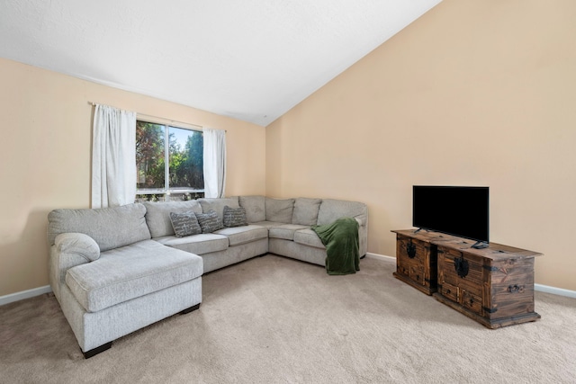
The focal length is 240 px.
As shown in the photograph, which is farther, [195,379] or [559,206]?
[559,206]

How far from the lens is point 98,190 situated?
9.55 ft

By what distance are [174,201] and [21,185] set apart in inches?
60.0

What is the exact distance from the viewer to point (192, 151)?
4148 millimetres

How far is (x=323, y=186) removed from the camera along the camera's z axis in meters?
4.38

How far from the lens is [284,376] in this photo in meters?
1.43

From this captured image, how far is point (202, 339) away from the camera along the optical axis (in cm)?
178

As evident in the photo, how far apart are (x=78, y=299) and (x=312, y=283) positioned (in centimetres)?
210

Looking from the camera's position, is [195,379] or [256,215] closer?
[195,379]

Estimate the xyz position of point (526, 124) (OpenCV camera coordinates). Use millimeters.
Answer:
(2550, -720, 2555)

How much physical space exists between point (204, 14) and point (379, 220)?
11.2 ft

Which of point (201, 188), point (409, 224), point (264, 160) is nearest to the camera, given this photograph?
point (409, 224)

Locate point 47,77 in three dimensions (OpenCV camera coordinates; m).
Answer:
(-2.59, -1.23, 2.57)

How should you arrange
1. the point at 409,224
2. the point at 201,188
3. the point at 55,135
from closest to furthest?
the point at 55,135
the point at 409,224
the point at 201,188

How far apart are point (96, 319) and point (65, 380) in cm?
33

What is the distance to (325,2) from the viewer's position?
8.59 ft

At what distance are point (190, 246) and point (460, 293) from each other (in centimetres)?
281

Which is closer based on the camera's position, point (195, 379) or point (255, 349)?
point (195, 379)

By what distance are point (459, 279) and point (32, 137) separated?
4.43 meters

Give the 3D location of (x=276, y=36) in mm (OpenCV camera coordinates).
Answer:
(-135, -1871, 2877)

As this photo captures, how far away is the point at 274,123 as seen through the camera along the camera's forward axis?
5141 millimetres

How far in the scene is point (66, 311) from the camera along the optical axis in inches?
75.7

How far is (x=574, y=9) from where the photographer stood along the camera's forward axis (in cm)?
234
